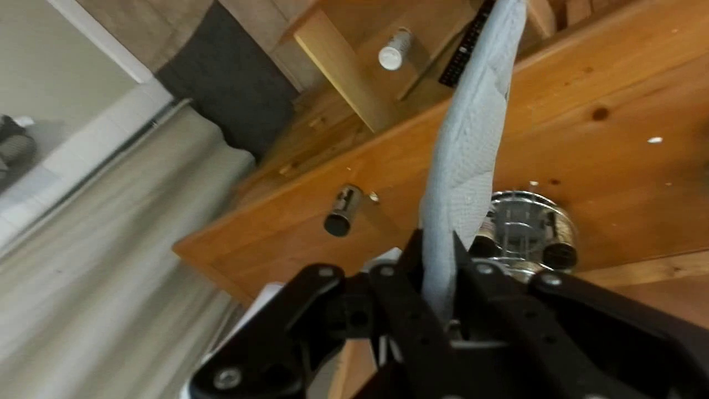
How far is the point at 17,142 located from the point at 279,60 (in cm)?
97.3

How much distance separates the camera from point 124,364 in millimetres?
1304

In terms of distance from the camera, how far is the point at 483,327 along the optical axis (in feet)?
0.367

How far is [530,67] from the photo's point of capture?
0.500 meters

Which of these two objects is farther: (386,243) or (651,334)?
(386,243)

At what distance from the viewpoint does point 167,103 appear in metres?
1.929

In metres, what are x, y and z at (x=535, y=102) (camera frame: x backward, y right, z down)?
(-0.530, 0.233, -0.129)

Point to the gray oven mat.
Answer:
[471,144]

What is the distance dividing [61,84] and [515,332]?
2.046 metres

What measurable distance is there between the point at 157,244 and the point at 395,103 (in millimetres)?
1131

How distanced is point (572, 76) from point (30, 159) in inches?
68.38

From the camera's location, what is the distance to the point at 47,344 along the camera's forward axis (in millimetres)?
1205

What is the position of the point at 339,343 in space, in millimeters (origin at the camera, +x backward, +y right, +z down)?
(-126, -5, 44)

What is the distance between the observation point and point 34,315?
1.220m

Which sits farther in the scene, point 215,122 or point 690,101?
point 215,122

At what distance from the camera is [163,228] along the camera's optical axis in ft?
5.203

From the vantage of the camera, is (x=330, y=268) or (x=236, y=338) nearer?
(x=236, y=338)

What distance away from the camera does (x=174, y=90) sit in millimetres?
1950
